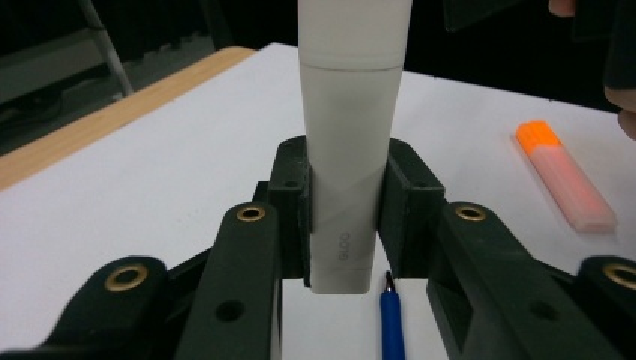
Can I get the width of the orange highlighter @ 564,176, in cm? 2.9 centimeters
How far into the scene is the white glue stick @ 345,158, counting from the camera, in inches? 3.5 inches
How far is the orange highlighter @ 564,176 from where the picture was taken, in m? 0.245 meters
